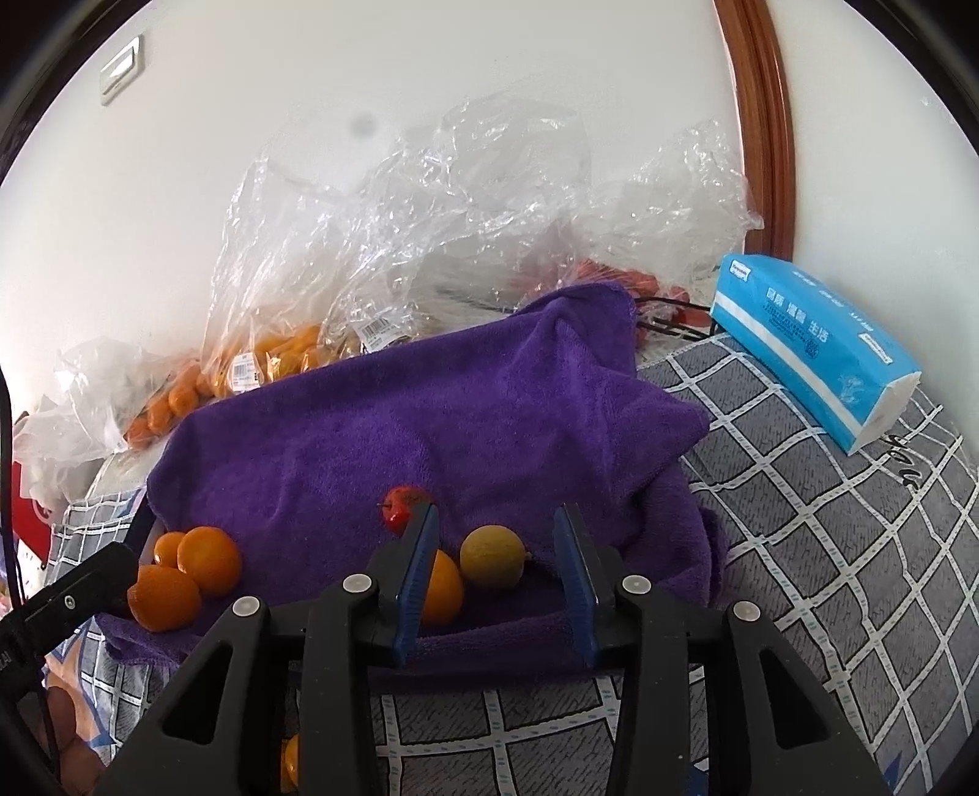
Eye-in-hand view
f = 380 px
Of the orange located at (x=208, y=556) or the small red fruit located at (x=392, y=509), which would a right-moving sweep hit last? -> the small red fruit
Does the orange located at (x=208, y=556) appear somewhere other than left of the photo's centre? -> no
After turning the printed photo 360 degrees, which side of the blue tissue pack is the yellowish fruit located at (x=491, y=554) on, left or right? -> left
If the blue tissue pack must end up exactly halfway across the photo, which way does it travel, right or left? -> left
